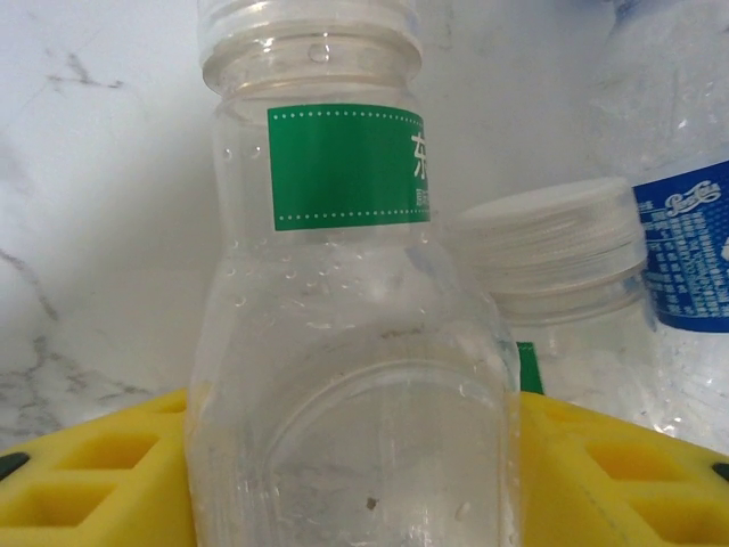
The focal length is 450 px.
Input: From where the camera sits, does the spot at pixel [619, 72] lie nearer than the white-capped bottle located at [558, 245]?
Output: No.
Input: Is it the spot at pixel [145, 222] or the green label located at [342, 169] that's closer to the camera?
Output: The green label located at [342, 169].
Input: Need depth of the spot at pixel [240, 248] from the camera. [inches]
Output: 3.1 inches.
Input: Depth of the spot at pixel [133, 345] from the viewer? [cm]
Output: 11.0 centimetres.
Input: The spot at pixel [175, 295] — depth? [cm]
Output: 11.1 centimetres.
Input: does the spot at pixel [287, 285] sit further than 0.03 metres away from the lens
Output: Yes.
